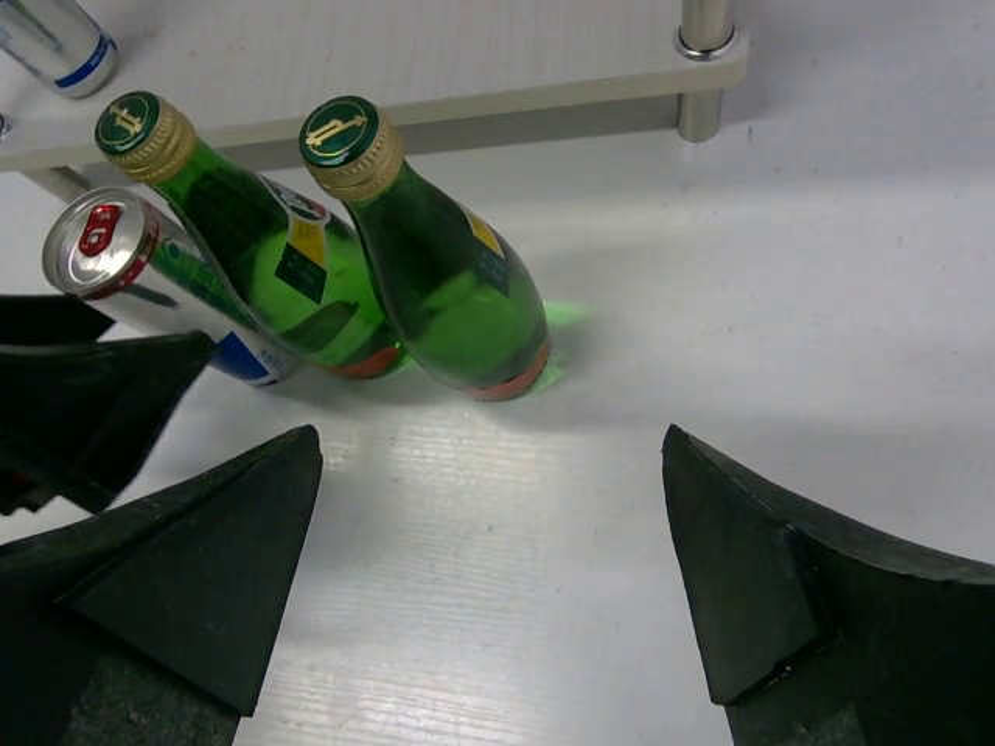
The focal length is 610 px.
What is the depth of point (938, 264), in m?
0.306
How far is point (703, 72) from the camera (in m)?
0.301
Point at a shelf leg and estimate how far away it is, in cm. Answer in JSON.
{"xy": [59, 182], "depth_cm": 44.6}
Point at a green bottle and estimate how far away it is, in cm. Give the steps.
Position in the image: (460, 302)
Edges: (375, 275), (476, 218)
Size in the image = √((476 − 375)² + (275 − 218)²) = 116 px
Physical size ≈ 4.4 cm
Depth = focal length × physical size / size in the image = 610 × 4.4 / 116 = 23.1 cm
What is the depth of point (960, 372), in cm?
28.8
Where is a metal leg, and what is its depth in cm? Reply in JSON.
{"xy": [706, 34], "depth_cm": 29.0}
